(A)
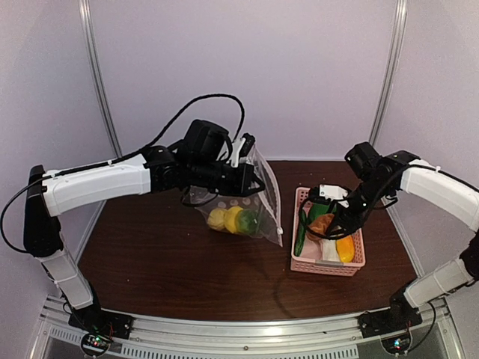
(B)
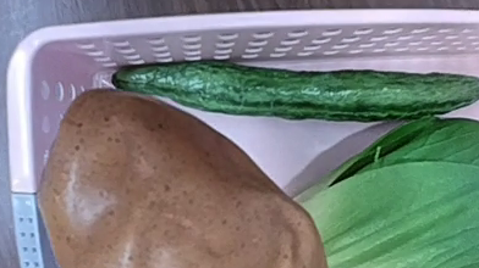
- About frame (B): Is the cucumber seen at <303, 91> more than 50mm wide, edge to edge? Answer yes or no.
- No
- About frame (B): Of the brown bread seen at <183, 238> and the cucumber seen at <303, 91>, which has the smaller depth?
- The brown bread
